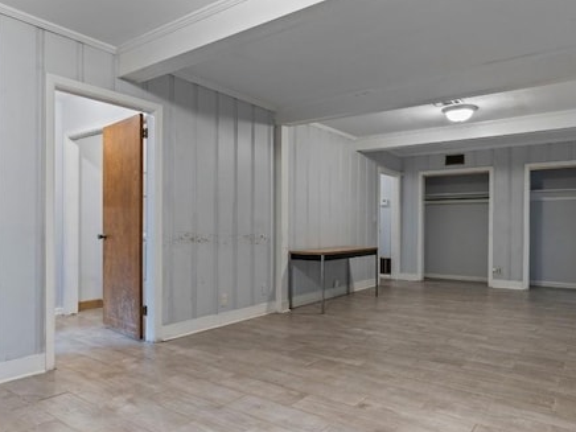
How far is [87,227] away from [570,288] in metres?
7.39

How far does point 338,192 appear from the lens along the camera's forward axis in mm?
6562

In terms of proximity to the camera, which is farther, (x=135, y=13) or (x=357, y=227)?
(x=357, y=227)

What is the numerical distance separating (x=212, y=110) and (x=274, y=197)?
4.29 feet

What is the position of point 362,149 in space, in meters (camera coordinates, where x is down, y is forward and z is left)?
(-1.07, 6.94, -1.21)

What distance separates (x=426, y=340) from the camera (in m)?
3.91

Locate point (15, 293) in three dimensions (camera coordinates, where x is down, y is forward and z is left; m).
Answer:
(0.52, 2.98, 1.83)

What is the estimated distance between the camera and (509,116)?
18.0 feet

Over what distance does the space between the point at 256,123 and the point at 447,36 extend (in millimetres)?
2403

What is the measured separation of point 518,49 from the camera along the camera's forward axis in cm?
331

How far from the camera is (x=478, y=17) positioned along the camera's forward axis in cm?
282

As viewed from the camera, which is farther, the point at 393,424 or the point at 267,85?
the point at 267,85

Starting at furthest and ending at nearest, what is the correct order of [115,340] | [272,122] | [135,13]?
1. [272,122]
2. [115,340]
3. [135,13]

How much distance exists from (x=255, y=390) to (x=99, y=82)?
2.59 m

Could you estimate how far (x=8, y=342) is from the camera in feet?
9.67

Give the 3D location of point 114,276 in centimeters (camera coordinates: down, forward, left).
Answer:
(60, 434, 171)

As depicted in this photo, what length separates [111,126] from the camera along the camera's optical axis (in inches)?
173

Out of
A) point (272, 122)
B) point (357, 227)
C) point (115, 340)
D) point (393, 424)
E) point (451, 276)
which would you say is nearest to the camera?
point (393, 424)

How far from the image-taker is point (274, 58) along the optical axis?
3.64 meters

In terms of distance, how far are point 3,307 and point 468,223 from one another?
750 centimetres

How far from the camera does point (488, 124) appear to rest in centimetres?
574

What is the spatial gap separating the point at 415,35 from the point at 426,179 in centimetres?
583

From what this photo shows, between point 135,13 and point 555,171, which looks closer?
point 135,13
